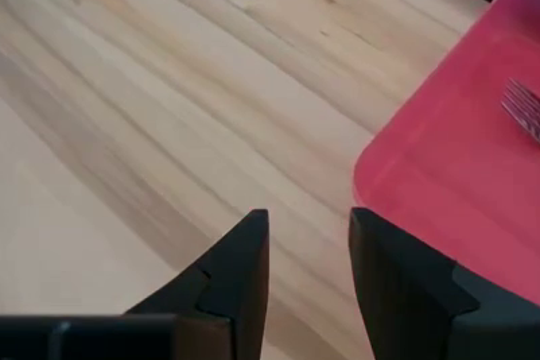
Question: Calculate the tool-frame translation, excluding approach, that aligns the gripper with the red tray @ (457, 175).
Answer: right: 4.0 in; down: 2.1 in

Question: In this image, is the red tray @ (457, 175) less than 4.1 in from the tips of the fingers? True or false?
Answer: false

